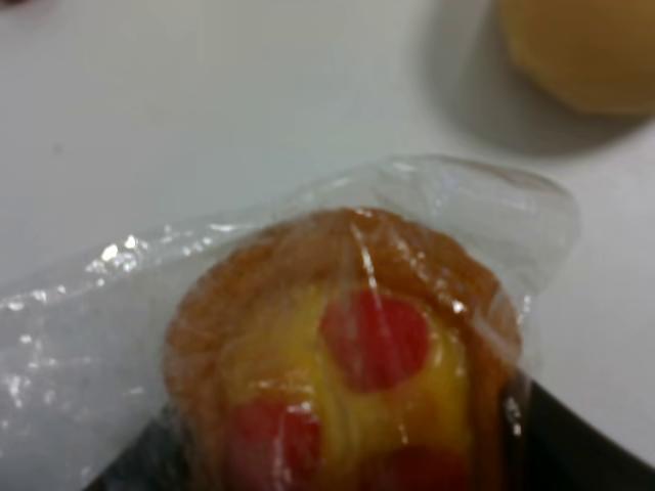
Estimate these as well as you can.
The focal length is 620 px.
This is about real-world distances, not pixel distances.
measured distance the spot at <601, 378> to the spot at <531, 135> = 65 millimetres.
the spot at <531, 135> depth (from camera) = 167 millimetres.
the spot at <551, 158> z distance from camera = 166 millimetres.
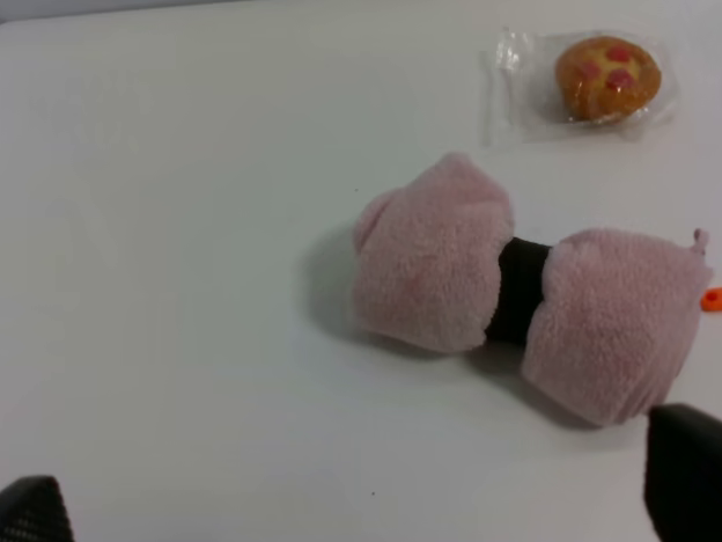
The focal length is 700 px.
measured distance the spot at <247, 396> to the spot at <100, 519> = 96 millimetres.
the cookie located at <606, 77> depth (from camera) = 484 millimetres.
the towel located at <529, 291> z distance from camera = 347 millimetres.
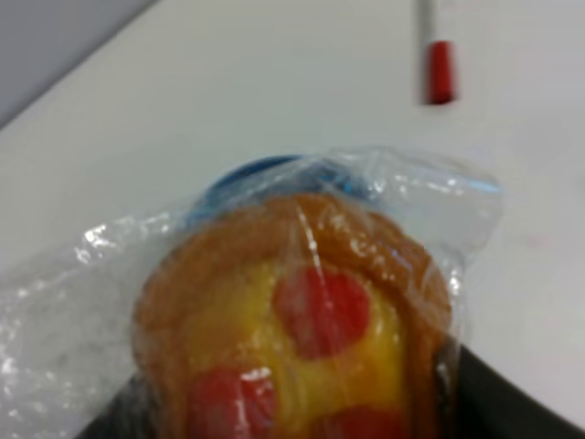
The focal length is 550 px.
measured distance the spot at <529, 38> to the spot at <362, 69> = 119 millimetres.
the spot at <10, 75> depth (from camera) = 356 millimetres.
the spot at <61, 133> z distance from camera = 344 millimetres.
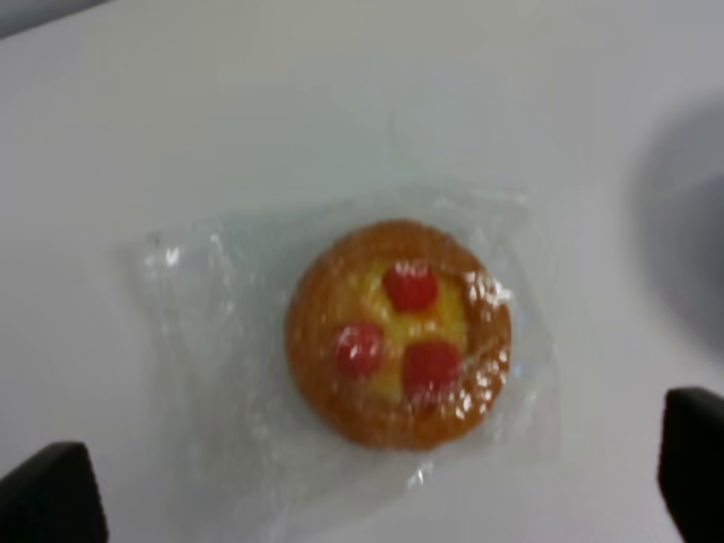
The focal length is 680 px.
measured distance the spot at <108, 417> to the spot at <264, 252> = 75 millimetres.
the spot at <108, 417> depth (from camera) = 227 millimetres.
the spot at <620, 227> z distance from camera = 245 millimetres.
